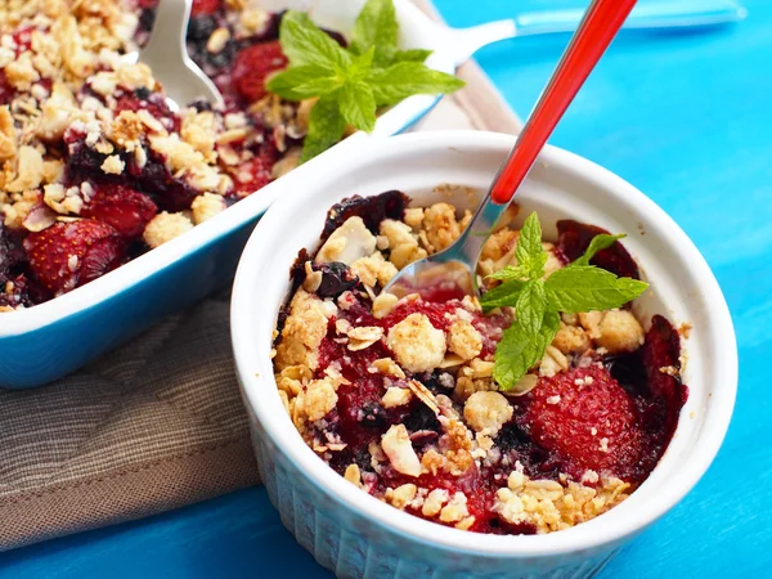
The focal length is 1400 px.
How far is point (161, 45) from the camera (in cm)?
33.6
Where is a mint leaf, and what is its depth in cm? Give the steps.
Pixel: (589, 290)
Opposite edges: (546, 290), (647, 286)
Size in the image = sqrt((647 - 546)^2 + (290 - 286)^2) = 101 px
Actual size ≈ 2.0 cm
Distance = focal length * actual size / size in the image = 1400 * 2.0 / 101 = 27.7 cm
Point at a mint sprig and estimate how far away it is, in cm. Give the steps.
Pixel: (548, 299)
Opposite edges: (493, 371), (623, 236)
Size in the image = sqrt((623 - 493)^2 + (371 - 236)^2) = 187 px
Actual size ≈ 3.7 cm
Distance = focal length * actual size / size in the image = 1400 * 3.7 / 187 = 27.7 cm
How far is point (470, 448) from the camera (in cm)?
27.0
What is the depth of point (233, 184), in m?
0.320
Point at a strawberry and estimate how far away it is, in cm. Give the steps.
Pixel: (586, 421)
Opposite edges: (534, 389), (640, 457)
Size in the image = sqrt((640 - 534)^2 + (457 - 389)^2) = 126 px
Actual size ≈ 2.5 cm
Distance = focal length * actual size / size in the image = 1400 * 2.5 / 126 = 27.8 cm
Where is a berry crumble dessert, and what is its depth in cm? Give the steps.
Pixel: (476, 368)
Opposite edges: (279, 314), (673, 426)
Size in the image = sqrt((673 - 279)^2 + (426 - 314)^2) = 410 px
Actual size ≈ 8.1 cm
Distance = focal length * actual size / size in the image = 1400 * 8.1 / 410 = 27.7 cm
